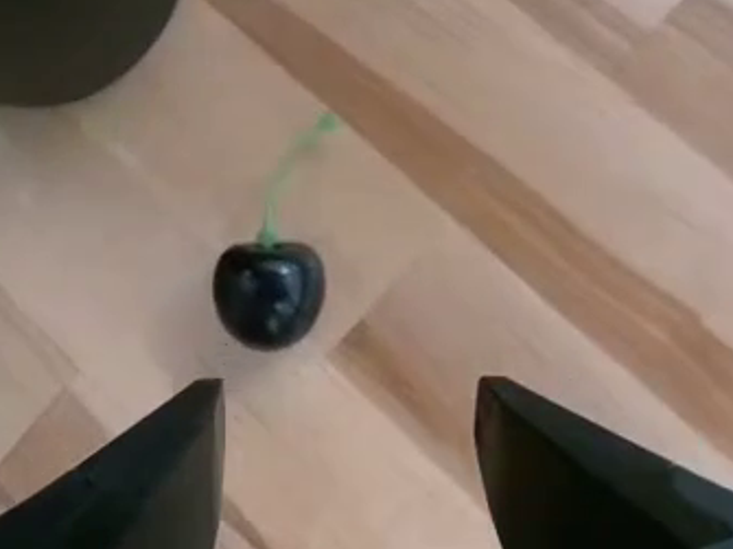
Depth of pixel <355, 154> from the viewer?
about 16.8 cm

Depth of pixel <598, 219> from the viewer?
about 16.2 cm

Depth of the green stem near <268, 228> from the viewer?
about 16.7 cm

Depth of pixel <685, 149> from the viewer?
about 16.1 cm

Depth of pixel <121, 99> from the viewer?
about 17.5 cm

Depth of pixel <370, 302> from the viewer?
about 16.8 cm

